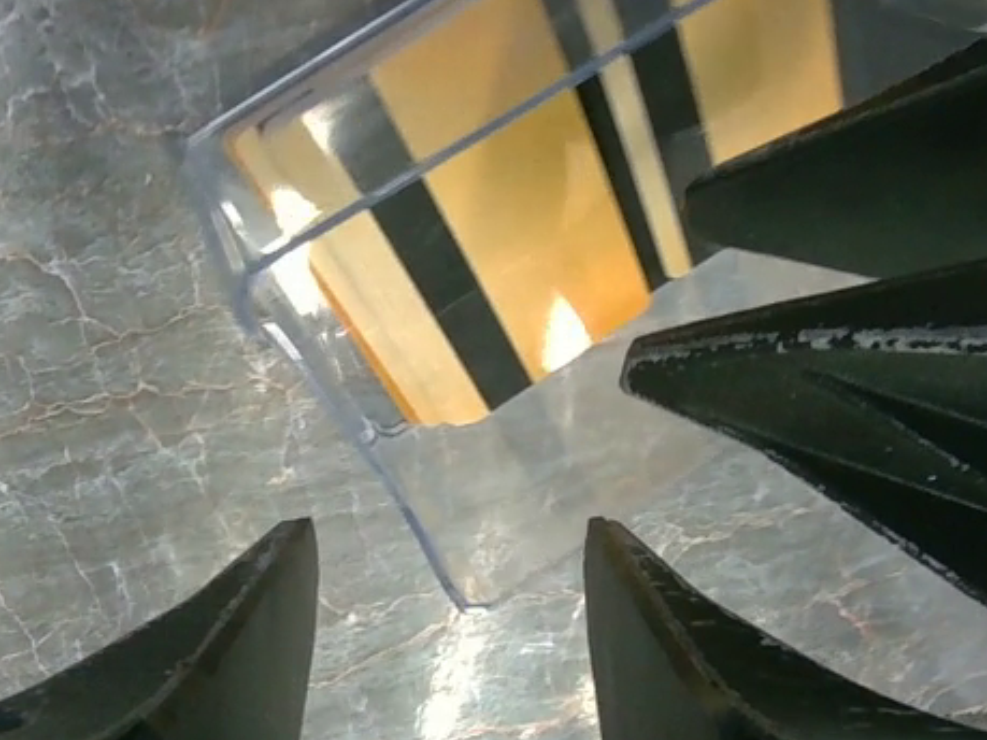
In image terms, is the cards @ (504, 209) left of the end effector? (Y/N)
N

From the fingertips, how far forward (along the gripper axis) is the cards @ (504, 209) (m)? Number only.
0.081

